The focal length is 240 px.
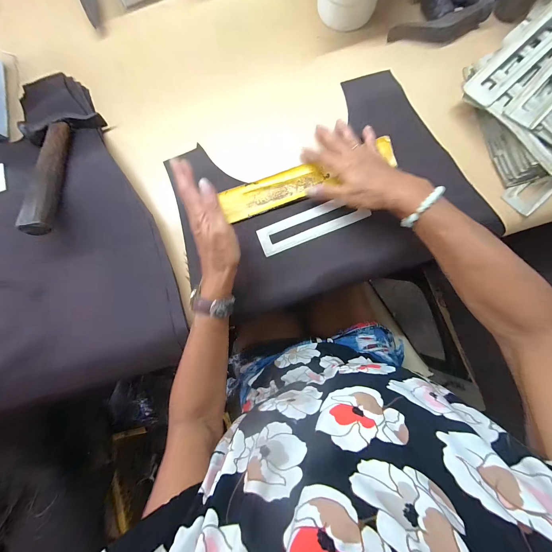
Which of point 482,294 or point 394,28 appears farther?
point 394,28

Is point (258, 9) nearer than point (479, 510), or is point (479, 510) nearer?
point (479, 510)

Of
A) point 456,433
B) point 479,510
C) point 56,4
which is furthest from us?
point 56,4

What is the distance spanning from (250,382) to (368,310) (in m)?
0.273

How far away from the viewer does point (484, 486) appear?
156mm

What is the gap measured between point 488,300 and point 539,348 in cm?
5.3

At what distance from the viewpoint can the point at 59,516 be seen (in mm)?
800

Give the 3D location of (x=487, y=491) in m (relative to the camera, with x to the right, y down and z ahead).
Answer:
(0.134, 0.136, 0.153)

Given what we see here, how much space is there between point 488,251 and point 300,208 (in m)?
0.221

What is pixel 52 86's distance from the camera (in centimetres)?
36.8

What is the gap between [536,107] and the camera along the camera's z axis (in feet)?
0.983

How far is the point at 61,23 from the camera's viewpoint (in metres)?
0.367

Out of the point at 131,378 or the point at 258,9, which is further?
the point at 131,378

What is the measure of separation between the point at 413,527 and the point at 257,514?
101 mm

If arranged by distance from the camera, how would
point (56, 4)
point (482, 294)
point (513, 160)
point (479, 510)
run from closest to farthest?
point (479, 510) < point (482, 294) < point (513, 160) < point (56, 4)

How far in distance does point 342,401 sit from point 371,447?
49 mm

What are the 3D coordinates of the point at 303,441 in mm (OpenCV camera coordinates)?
(25, 154, 224)

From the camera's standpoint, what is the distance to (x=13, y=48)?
1.247 ft

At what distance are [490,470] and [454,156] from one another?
14.29 inches

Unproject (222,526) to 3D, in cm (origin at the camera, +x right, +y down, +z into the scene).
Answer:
(-3.9, 18.2, 17.6)

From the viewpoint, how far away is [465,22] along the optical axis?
335mm

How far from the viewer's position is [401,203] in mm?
269

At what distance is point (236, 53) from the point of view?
0.417m
